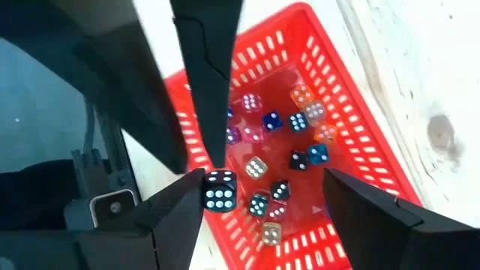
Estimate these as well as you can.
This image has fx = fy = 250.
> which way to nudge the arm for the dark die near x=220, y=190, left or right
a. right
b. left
b. left
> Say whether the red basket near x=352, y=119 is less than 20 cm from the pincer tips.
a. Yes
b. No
a. Yes
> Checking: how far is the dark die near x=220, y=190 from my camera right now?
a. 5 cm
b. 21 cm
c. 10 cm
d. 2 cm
c. 10 cm
